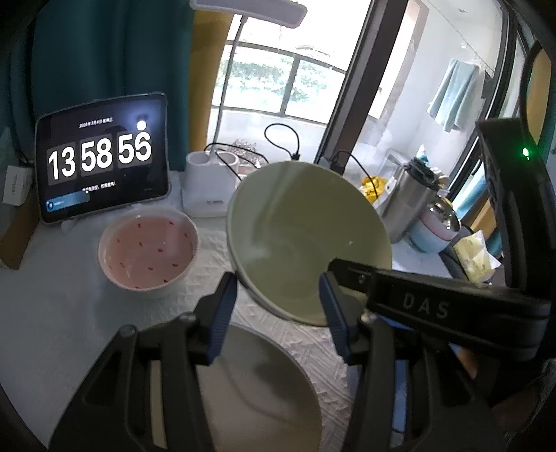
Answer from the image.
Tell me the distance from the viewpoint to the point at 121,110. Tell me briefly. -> Its depth is about 9.1 inches.
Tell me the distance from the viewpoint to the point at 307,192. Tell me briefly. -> Its depth is about 7.0 inches.
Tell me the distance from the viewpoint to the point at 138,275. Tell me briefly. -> Its depth is about 8.5 inches.
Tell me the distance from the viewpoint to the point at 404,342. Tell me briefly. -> Its depth is about 2.5 inches.
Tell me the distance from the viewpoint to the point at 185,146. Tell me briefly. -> Its depth is about 13.5 inches.
